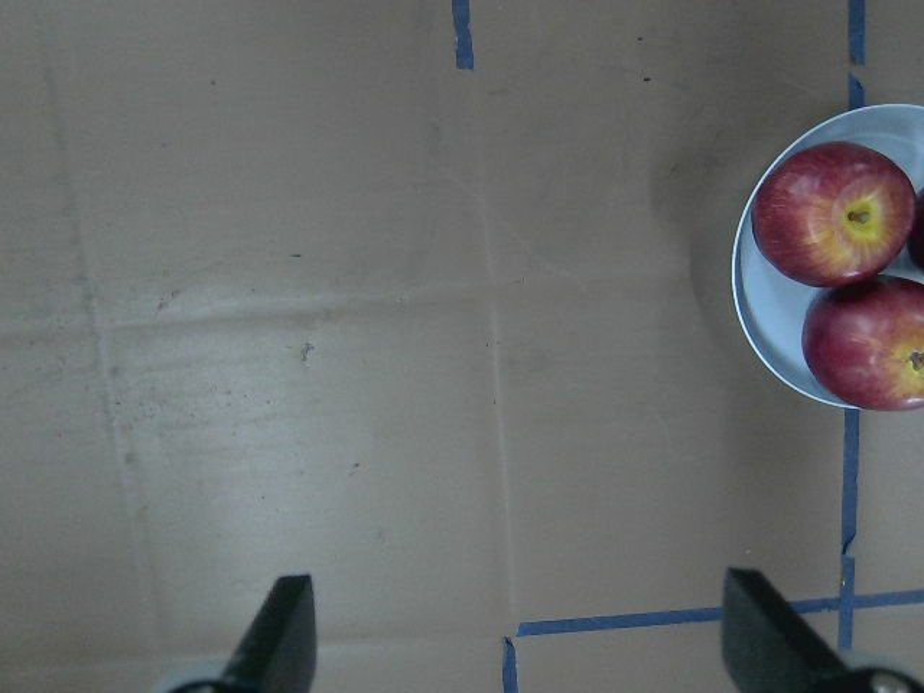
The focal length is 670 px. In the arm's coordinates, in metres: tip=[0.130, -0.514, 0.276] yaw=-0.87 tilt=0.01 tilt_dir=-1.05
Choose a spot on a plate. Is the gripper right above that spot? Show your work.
Plate: at (771, 302)
Spot straight below the gripper: (482, 392)
Gap right in the picture: about 0.182 m
Gap up in the picture: about 0.054 m
Picture right, in the arm's axes = (cos(yaw), sin(yaw)) = (cos(-0.87), sin(-0.87)) = (0.645, -0.764)
Picture up, in the arm's axes = (-sin(yaw), cos(yaw)) = (0.764, 0.645)
Move = gap right * picture right + gap up * picture up = 0.182 * (0.645, -0.764) + 0.054 * (0.764, 0.645) = (0.159, -0.104) m
New position = tip + move = (0.130, -0.514) + (0.159, -0.104) = (0.289, -0.618) m
Length of the move = sqrt(0.159^2 + (-0.104)^2) = 0.190 m
Lined up (within 0.02 m)? 0.190 >= 0.02, so no
